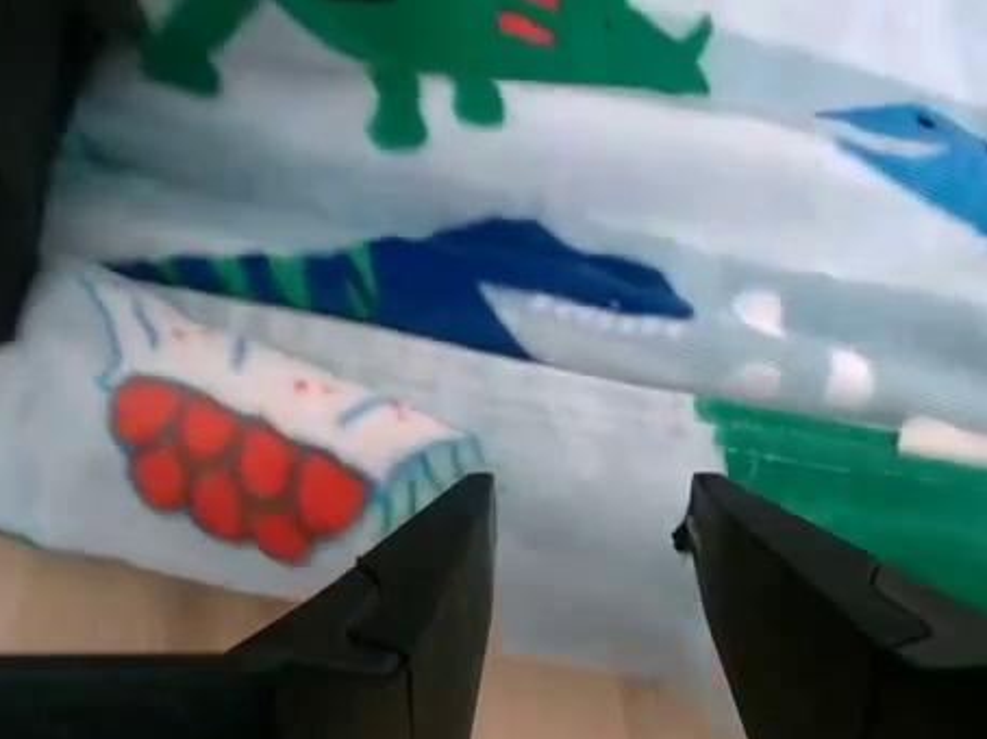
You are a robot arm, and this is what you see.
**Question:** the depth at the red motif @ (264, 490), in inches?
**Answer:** ~5.5 in.

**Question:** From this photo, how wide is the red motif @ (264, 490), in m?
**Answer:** ~0.024 m.

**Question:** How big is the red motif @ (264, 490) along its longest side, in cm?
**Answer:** ~5.1 cm.

